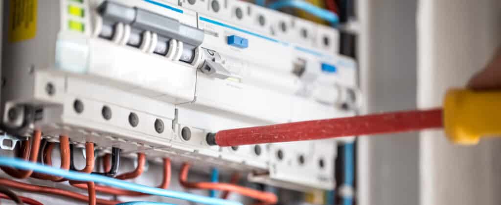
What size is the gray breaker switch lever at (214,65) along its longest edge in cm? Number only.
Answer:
2.0
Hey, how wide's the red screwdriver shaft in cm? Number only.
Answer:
0.8
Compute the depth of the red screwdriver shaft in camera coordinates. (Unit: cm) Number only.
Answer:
50.8
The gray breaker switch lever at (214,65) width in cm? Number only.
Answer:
1.2
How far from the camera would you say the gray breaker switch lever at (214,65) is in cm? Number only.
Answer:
57.8
